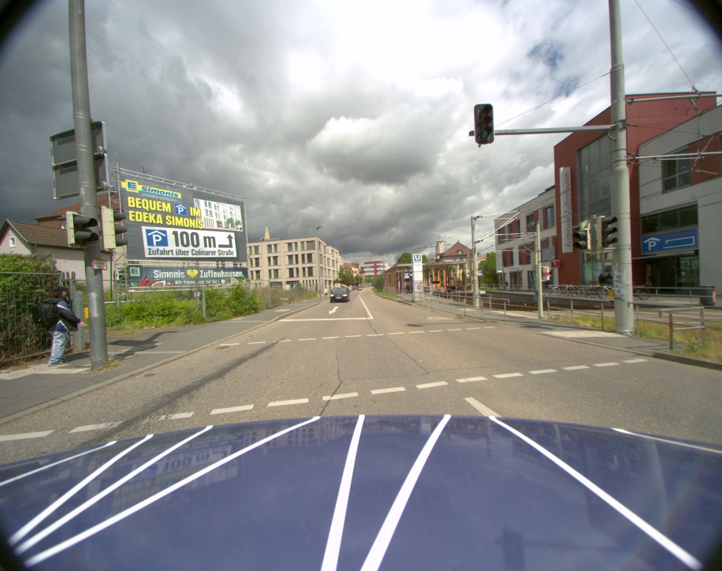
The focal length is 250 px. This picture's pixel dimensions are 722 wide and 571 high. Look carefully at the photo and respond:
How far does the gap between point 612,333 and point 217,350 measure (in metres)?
11.6

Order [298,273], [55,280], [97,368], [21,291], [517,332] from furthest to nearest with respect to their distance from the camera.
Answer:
[298,273] > [517,332] > [55,280] > [21,291] > [97,368]

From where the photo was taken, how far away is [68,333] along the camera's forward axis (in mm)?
5368

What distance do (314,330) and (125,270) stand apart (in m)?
28.8

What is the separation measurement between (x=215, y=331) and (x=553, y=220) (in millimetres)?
36910

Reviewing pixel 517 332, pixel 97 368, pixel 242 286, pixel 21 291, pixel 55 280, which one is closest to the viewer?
pixel 97 368

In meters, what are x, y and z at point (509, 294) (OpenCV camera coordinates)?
(16.56, 0.70, 28.57)

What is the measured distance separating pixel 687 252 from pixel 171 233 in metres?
33.7

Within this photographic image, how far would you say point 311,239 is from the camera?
213 feet

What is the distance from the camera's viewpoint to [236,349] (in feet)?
23.3

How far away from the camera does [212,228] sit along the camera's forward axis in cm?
1512

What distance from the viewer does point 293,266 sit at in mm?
66125

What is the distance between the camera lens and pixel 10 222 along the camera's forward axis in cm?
1725

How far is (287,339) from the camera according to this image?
833 centimetres

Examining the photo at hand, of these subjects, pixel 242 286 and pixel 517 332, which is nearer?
pixel 517 332

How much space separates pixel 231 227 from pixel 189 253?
122 inches

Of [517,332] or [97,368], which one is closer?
[97,368]

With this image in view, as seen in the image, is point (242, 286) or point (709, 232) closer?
point (242, 286)

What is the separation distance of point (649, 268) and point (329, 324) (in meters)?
30.9

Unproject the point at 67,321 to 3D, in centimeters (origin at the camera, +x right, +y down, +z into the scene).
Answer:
(-625, 70, 537)

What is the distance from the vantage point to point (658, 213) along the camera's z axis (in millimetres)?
19644

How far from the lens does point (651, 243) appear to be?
20.2 metres

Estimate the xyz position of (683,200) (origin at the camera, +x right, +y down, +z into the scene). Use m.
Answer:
(22.92, -6.24, 18.11)
